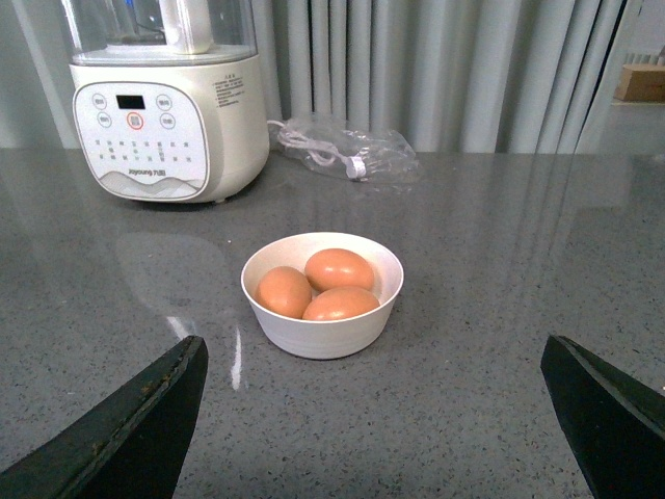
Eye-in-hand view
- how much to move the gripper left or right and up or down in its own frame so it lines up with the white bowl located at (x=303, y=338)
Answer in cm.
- left 2.8 cm, down 11.5 cm
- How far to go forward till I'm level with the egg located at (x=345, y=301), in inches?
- 5.9 in
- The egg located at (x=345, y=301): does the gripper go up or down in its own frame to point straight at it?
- down
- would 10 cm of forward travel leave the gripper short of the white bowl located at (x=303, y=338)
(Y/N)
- Y
